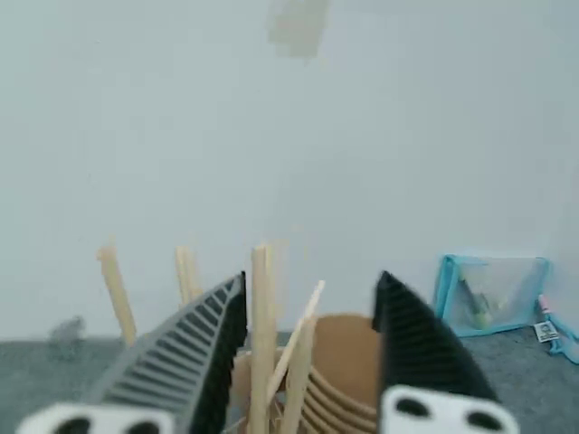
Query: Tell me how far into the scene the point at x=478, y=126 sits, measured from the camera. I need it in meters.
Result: Approx. 0.469 meters.
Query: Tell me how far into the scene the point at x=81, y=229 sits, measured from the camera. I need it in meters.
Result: Approx. 0.384 meters.
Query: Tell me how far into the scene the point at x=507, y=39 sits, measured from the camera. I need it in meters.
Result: Approx. 0.434 meters.
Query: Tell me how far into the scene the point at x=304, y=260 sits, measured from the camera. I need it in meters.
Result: Approx. 0.478 meters.
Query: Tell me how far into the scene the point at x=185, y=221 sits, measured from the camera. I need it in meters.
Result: Approx. 0.414 meters.
